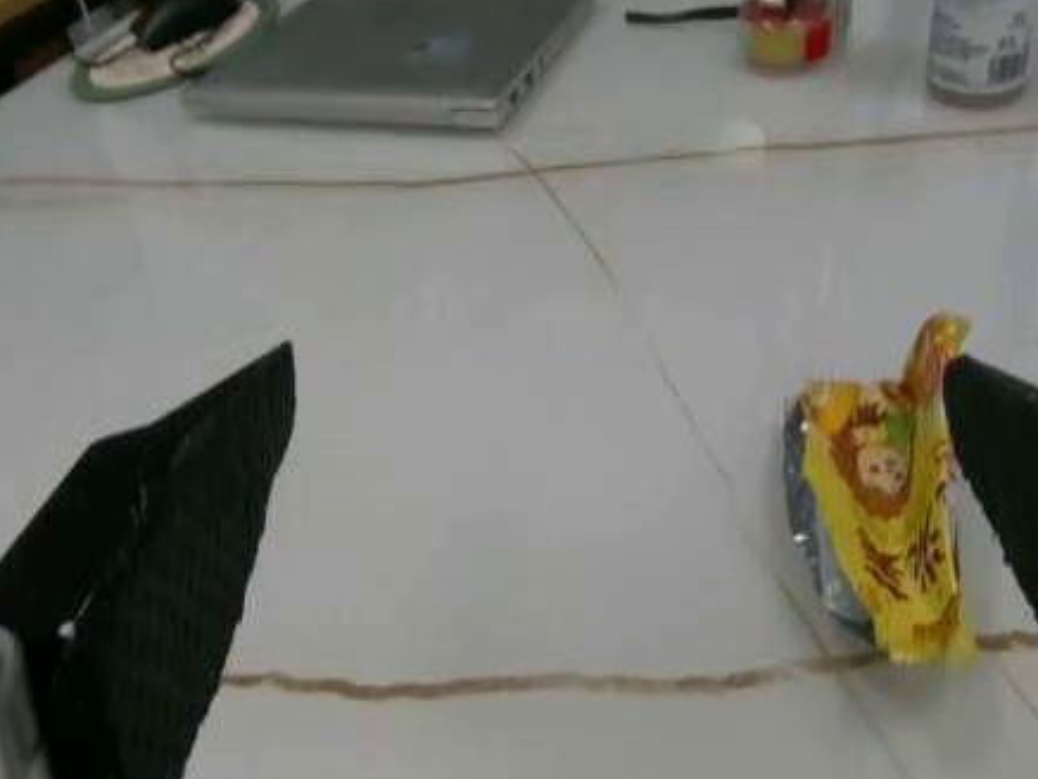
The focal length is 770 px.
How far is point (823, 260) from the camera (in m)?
0.383
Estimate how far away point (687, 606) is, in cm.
27.2
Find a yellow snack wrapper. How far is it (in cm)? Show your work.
Position in the image: (880, 504)
Endpoints: (809, 490), (946, 487)
Apparent size = √((946 - 809)² + (490 - 487)²) = 137 px
True size ≈ 4.2 cm
Distance from the camera = focal length × true size / apparent size = 770 × 4.2 / 137 = 23.6 cm
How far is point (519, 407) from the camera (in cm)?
35.5
